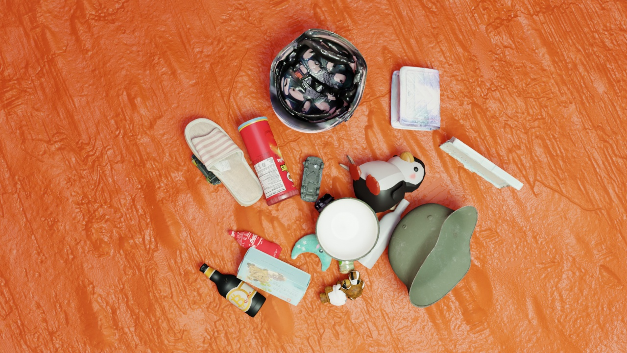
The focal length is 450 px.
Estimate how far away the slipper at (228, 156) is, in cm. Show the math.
Edges: (190, 122), (259, 199)
Actual span across the line of sight ≈ 26.3 cm
Span in the image = √((259 − 190)² + (199 − 122)²) = 103 px
Depth = focal length × actual span / span in the image = 450 × 26.3 / 103 = 114.9 cm
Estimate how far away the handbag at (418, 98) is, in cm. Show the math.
Edges: (416, 66), (416, 130)
Actual span across the line of sight ≈ 16.6 cm
Span in the image = 130 − 66 = 64 px
Depth = focal length × actual span / span in the image = 450 × 16.6 / 64 = 116.7 cm
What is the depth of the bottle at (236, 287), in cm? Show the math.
Edges: (200, 266), (260, 308)
Actual span across the line of sight ≈ 18.3 cm
Span in the image = √((260 − 200)² + (308 − 266)²) = 73 px
Depth = focal length × actual span / span in the image = 450 × 18.3 / 73 = 112.8 cm
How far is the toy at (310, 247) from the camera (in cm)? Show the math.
Edges: (294, 244), (331, 258)
Actual span across the line of sight ≈ 10.2 cm
Span in the image = √((331 − 294)² + (258 − 244)²) = 40 px
Depth = focal length × actual span / span in the image = 450 × 10.2 / 40 = 114.8 cm
